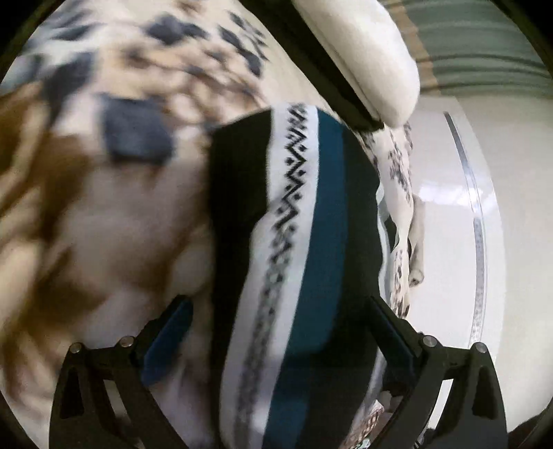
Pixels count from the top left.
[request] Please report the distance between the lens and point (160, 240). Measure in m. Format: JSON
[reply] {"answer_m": 0.089}
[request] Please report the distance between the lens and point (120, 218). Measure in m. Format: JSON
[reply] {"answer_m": 0.073}
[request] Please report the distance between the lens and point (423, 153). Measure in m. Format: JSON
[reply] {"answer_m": 0.845}
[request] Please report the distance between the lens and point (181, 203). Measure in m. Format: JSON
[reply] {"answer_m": 0.098}
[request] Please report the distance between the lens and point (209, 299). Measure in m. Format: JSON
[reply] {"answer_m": 0.106}
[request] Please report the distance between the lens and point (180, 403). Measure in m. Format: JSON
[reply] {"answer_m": 0.082}
